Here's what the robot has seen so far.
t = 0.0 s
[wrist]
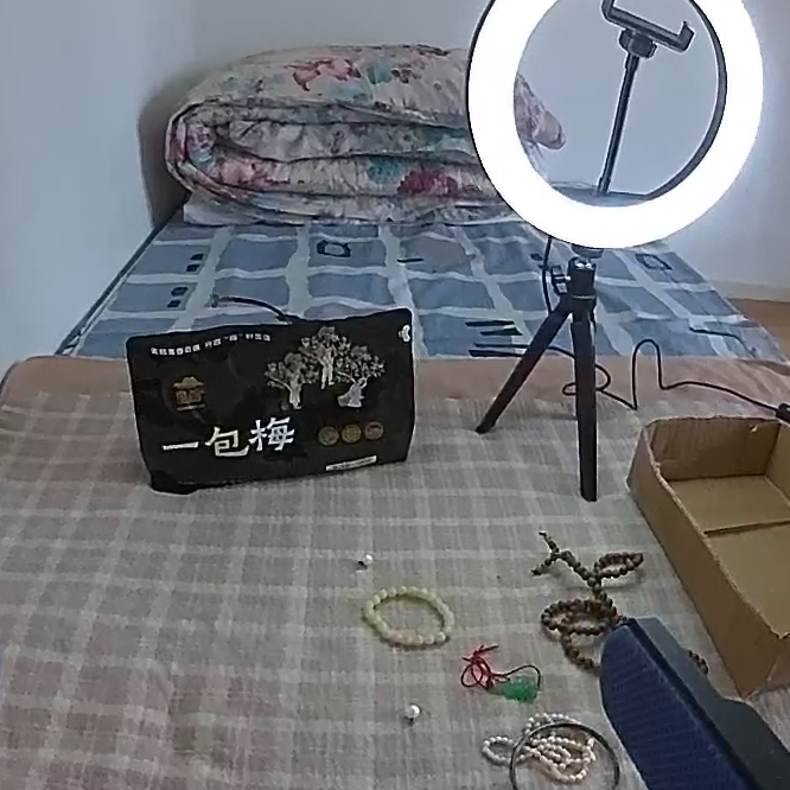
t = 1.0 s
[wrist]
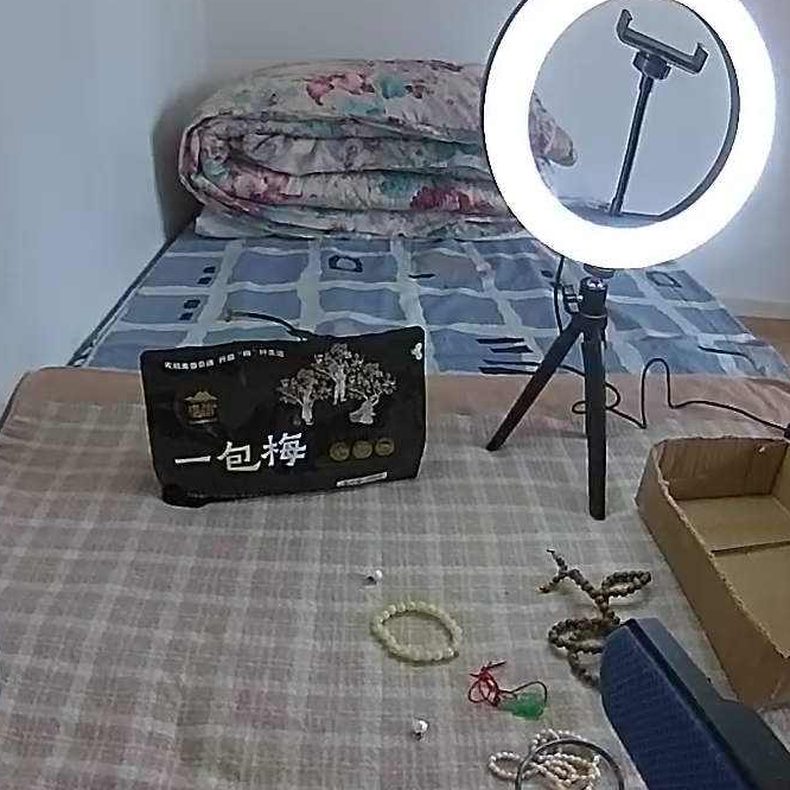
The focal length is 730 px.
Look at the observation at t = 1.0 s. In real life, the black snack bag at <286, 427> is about 236 mm long.
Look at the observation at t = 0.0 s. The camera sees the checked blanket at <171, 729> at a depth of 415 mm.
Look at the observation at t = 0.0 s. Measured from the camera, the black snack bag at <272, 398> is 607 mm away.
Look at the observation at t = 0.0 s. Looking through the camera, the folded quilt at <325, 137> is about 1287 mm away.
